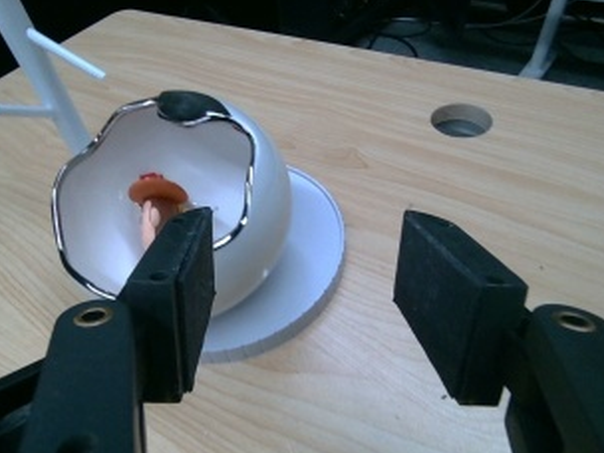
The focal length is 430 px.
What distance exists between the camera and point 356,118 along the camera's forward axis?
39.7 centimetres

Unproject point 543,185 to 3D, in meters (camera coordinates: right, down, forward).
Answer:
(0.173, -0.029, 0.322)

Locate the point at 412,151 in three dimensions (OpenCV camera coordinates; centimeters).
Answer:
(8.9, -6.1, 36.0)

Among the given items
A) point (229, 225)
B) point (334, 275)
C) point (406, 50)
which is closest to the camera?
point (334, 275)

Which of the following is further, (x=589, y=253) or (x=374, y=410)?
(x=589, y=253)

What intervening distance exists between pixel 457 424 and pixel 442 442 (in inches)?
0.49

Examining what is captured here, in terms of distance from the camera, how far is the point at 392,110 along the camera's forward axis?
400 mm

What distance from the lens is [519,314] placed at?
0.08m

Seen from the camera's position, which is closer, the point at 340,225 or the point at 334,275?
the point at 334,275

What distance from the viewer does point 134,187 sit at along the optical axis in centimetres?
25.6

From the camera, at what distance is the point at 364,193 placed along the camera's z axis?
332 mm

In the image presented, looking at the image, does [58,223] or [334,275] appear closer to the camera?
[58,223]

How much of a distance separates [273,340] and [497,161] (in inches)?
8.82

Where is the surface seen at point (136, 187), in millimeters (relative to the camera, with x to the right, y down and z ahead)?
(-101, -24, 256)

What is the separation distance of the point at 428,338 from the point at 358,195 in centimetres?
24.3

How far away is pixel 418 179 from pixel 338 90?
14.5 cm

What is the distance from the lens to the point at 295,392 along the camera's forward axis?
0.24 m

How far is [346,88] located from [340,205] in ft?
0.53

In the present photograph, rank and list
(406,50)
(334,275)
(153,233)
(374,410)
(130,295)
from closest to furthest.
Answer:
1. (130,295)
2. (374,410)
3. (153,233)
4. (334,275)
5. (406,50)

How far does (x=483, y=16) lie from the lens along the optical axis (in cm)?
177.1

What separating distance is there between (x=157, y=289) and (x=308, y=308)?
188 millimetres

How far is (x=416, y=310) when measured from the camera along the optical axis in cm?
9.9

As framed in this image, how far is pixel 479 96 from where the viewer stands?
0.40 meters
